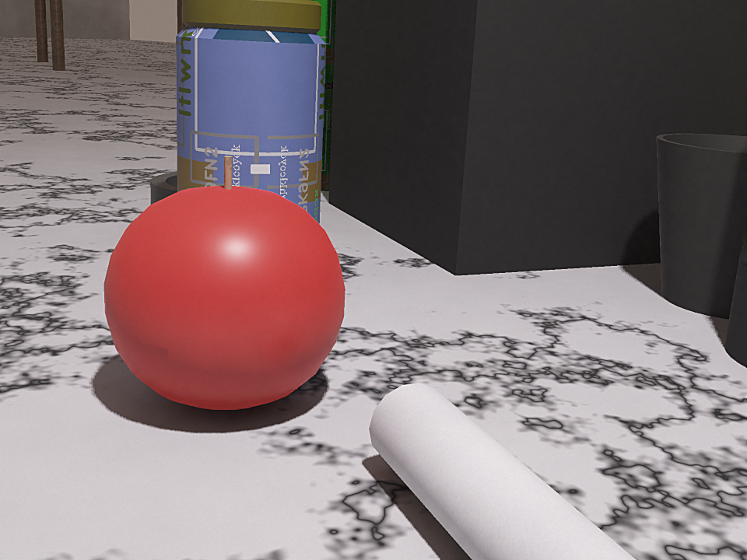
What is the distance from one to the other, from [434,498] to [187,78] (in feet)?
0.898

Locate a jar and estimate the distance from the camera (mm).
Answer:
[251, 96], 408 mm

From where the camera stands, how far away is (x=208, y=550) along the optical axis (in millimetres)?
210

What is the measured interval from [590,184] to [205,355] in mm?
293

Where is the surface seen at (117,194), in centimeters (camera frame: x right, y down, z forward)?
(-18.5, -6.1, 62.9)

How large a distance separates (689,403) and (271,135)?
0.729ft

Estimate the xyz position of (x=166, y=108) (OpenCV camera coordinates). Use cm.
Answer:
(-30.3, -25.1, 127.8)

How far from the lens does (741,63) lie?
498 millimetres

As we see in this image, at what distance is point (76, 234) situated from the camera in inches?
19.98

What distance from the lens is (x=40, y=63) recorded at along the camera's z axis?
7.533 feet

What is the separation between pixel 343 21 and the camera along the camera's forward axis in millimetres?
591

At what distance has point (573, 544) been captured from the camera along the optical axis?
17.5cm

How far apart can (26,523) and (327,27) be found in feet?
1.660

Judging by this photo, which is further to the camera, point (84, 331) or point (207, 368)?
point (84, 331)

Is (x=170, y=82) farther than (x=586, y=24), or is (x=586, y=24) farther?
(x=170, y=82)

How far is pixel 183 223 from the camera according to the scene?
25.7 cm

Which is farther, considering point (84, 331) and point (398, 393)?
point (84, 331)

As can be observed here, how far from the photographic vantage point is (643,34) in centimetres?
46.7
